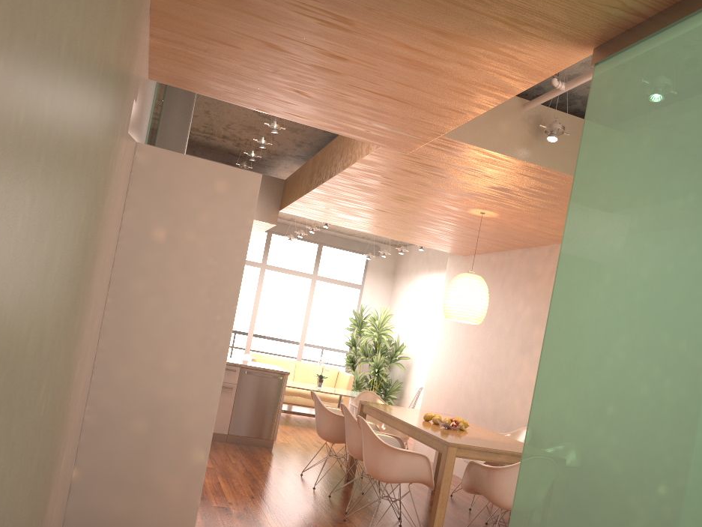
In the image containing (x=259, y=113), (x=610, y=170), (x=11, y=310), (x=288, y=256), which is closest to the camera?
(x=11, y=310)

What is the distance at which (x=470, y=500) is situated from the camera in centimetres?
660

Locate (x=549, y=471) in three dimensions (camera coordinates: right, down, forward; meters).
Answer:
(0.66, 0.69, 2.15)

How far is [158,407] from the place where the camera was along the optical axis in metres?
3.75

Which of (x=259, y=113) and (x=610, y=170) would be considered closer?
(x=610, y=170)

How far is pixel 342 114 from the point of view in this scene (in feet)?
12.3

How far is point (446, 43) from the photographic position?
268 cm

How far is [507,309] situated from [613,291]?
5.68 m

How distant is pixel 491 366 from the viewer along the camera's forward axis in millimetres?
7673

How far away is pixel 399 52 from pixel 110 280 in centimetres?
202

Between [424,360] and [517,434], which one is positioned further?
[424,360]

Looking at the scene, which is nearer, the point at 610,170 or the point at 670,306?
the point at 670,306

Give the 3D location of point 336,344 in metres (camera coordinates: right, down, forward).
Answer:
(-0.28, 1.60, 13.02)

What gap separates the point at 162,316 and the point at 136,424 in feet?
2.08

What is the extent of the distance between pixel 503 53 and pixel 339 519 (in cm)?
374

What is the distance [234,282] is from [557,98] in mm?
2725

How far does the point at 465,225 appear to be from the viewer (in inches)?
274

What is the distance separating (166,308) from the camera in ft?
12.5

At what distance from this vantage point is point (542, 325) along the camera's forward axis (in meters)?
6.91

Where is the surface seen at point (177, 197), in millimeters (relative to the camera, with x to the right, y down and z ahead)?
(-991, -373, 3855)

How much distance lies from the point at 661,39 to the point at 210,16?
5.70 ft

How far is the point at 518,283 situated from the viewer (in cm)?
754

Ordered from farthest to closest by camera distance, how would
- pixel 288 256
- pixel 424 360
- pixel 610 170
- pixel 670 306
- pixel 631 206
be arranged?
pixel 288 256 → pixel 424 360 → pixel 610 170 → pixel 631 206 → pixel 670 306
